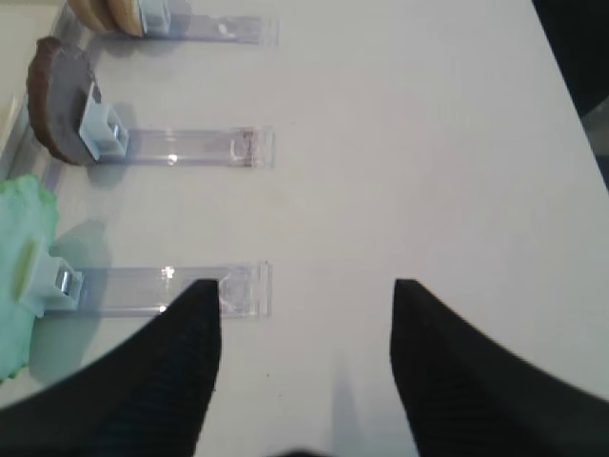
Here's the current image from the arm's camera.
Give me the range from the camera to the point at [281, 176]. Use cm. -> 37.5
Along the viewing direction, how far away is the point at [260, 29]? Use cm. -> 46.4
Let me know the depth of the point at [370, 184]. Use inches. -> 14.7
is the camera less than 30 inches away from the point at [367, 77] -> Yes
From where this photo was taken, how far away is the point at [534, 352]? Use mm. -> 312
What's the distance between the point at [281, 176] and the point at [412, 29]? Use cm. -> 22.4
